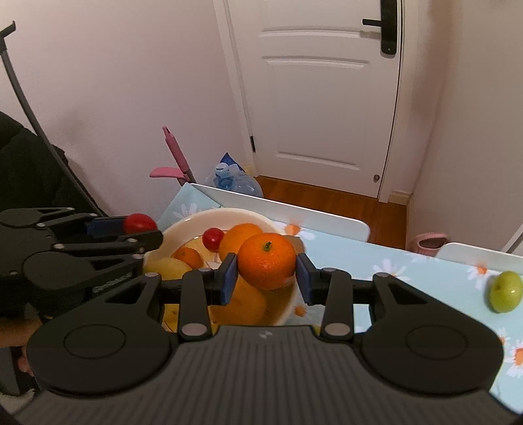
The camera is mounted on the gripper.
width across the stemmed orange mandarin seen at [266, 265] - 3.2 cm.
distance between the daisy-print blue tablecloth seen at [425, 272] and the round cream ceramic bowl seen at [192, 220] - 32.3 cm.
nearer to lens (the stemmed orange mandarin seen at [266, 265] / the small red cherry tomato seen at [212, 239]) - The stemmed orange mandarin.
